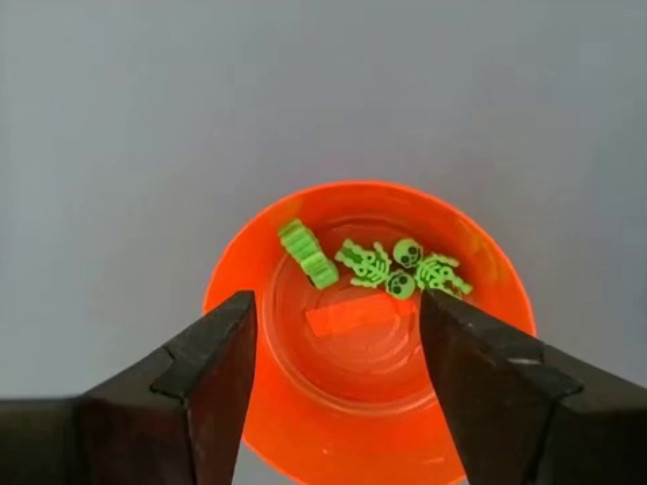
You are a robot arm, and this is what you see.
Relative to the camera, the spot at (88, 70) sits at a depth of 207 millimeters.
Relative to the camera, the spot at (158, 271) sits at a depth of 212 millimeters.
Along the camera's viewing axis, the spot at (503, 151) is 182 millimeters out.
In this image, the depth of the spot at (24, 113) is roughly 215 millimeters.
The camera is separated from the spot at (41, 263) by 222 millimeters.
